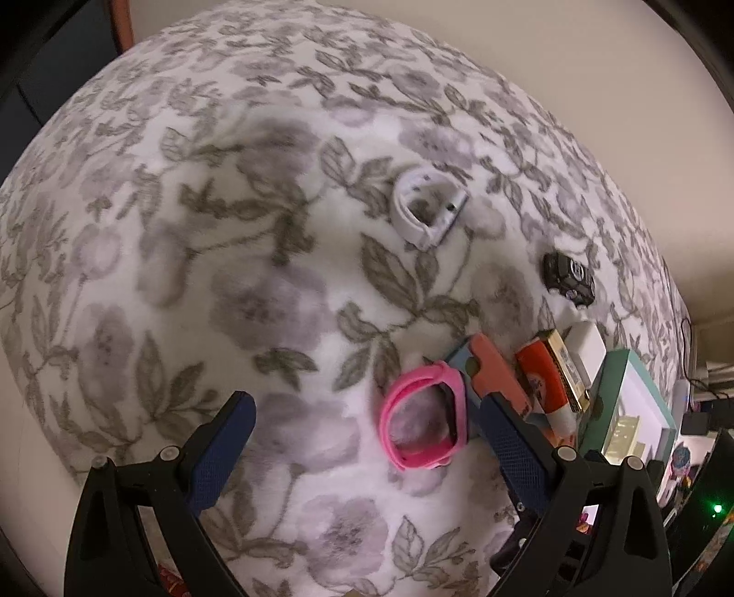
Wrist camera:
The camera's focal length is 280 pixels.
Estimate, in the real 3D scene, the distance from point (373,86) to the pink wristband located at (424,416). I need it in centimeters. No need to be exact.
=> 30
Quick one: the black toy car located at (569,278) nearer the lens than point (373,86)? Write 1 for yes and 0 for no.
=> 1
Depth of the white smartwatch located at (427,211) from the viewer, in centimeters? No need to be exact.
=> 19
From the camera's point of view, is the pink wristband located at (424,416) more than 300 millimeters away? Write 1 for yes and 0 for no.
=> 0
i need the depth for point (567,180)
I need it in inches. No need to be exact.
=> 10
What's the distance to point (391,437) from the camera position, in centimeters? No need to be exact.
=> 16
